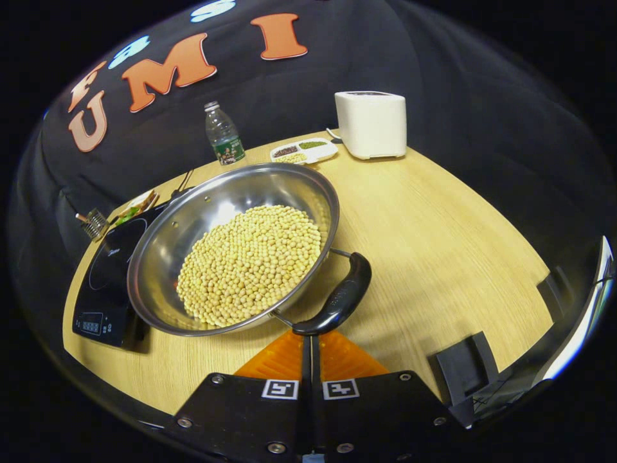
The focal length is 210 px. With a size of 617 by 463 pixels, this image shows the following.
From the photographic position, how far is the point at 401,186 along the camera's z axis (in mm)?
306

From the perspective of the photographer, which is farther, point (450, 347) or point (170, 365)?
point (170, 365)

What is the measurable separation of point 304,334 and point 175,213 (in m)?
0.26

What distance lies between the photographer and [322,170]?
393 millimetres

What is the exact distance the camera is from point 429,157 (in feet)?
2.28

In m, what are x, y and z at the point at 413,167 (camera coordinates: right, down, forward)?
(0.203, -0.142, 0.343)

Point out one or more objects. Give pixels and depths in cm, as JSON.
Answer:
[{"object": "table", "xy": [442, 218], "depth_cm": 23.5}]

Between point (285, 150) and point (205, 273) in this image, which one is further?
point (285, 150)

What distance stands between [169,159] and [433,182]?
2.714 ft

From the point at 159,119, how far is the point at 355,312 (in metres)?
0.86

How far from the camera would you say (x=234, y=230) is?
26.9 cm

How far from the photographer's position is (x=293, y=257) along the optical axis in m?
0.21

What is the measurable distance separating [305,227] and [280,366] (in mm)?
177

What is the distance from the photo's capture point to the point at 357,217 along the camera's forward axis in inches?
10.60

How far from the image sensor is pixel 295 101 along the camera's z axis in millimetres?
585

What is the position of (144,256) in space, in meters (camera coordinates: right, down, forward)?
(-0.217, 0.036, 0.206)

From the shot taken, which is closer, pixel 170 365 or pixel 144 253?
pixel 170 365

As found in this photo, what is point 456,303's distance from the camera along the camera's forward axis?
0.15 m
